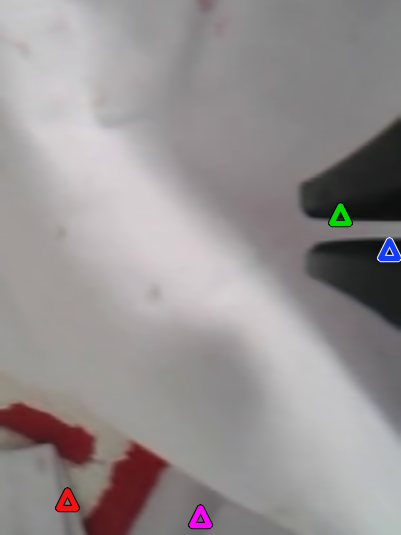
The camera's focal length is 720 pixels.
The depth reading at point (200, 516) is 20.5 centimetres.
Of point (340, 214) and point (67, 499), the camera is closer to point (340, 214).
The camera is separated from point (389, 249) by 9.2 centimetres.
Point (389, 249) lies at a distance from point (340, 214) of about 1.3 centimetres.
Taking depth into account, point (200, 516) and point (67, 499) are 3.7 centimetres apart.
